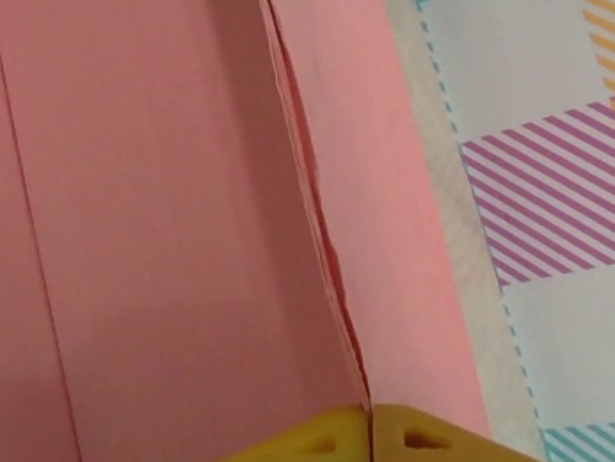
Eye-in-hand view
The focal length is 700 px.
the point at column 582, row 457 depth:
0.401 m
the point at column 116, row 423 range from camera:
0.172 m
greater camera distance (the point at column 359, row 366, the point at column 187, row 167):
The point at column 187, row 167
